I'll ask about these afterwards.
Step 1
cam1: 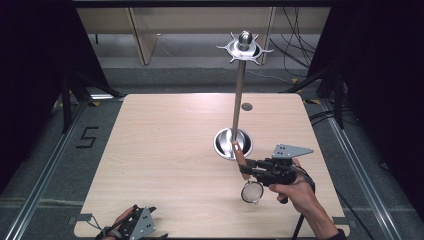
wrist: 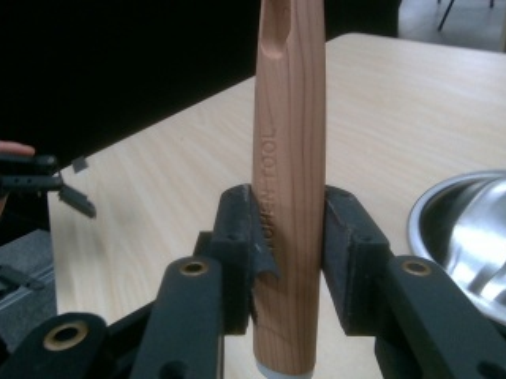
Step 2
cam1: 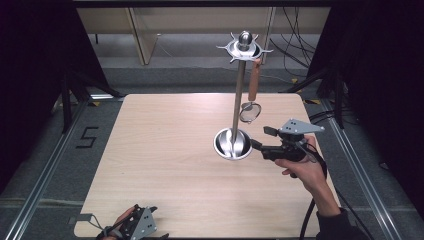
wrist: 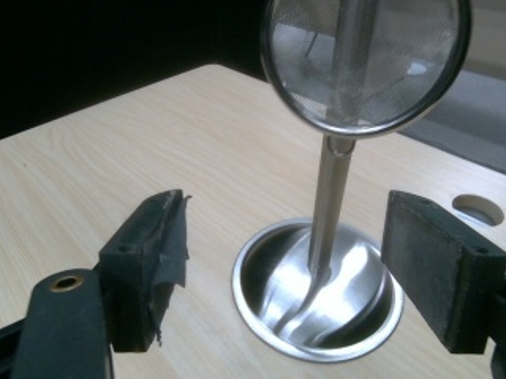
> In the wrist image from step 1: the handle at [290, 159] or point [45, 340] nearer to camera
For the handle at [290, 159] versus point [45, 340], closer to the camera is point [45, 340].
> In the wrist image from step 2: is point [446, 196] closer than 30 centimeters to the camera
no
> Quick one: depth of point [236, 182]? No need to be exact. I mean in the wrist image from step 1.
The z-distance from the camera to point [236, 182] is 37 centimeters.
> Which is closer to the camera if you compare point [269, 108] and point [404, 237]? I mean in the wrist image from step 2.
Looking at point [269, 108] and point [404, 237], what sits nearer the lens is point [404, 237].
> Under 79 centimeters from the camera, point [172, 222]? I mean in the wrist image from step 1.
yes
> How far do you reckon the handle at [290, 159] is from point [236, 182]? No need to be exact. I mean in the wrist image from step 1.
The real-world distance between the handle at [290, 159] and point [236, 182] is approximately 29 centimeters.
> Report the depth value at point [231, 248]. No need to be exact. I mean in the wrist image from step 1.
In camera coordinates, point [231, 248] has a depth of 7 centimeters.
